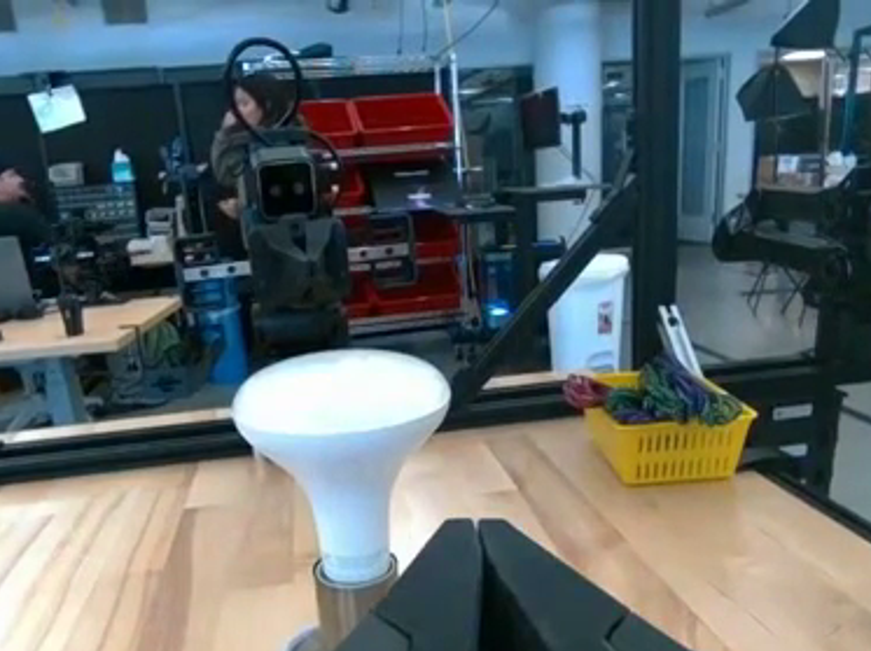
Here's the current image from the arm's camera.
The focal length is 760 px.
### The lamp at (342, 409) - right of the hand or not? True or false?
False

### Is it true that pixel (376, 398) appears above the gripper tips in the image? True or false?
True.

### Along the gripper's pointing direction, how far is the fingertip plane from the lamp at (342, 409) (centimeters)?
Around 19.3 cm forward.

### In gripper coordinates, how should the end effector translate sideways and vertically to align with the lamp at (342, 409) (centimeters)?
Shift 3.9 cm left and 4.2 cm down.

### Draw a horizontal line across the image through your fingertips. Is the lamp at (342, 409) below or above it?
The lamp at (342, 409) appears above the fingertips in the image.

